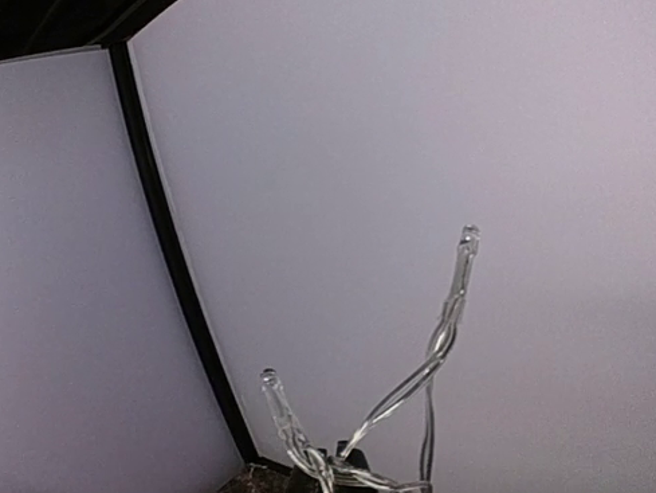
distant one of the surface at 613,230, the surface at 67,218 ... The surface at 67,218
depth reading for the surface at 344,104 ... 0.553 m
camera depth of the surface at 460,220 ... 0.513 m
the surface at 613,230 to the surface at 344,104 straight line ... 0.348 m
